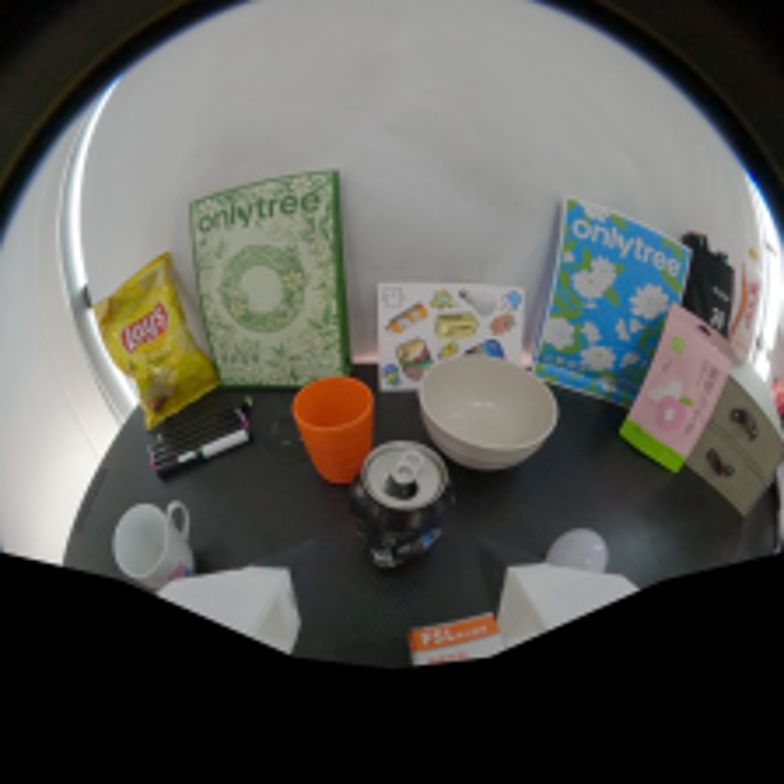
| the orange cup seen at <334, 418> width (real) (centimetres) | 6.1 |
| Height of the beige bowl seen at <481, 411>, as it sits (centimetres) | 7.3 |
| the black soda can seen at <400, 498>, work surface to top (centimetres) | 11.1 |
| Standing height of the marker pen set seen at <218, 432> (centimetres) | 1.7 |
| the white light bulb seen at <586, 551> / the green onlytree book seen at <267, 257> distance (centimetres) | 43.9 |
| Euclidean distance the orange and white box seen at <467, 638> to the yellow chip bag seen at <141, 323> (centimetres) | 51.4 |
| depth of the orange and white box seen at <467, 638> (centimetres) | 13.8 |
